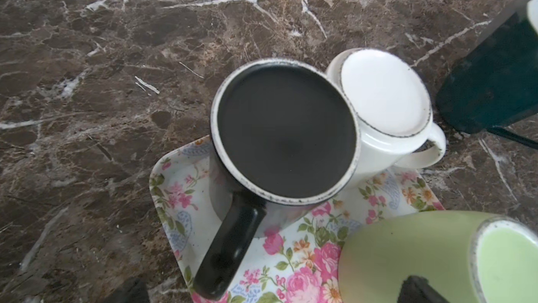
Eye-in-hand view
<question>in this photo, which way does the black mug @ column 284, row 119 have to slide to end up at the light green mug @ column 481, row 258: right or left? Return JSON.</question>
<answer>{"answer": "right"}</answer>
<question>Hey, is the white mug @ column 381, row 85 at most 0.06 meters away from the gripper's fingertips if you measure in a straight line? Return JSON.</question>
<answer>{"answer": false}</answer>
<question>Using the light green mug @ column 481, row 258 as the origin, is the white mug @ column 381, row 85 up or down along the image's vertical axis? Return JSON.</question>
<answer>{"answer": "up"}</answer>
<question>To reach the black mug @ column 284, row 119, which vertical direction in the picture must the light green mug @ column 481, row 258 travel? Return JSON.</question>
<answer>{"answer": "up"}</answer>
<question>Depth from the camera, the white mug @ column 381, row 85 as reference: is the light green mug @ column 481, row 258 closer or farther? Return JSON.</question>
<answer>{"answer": "closer"}</answer>
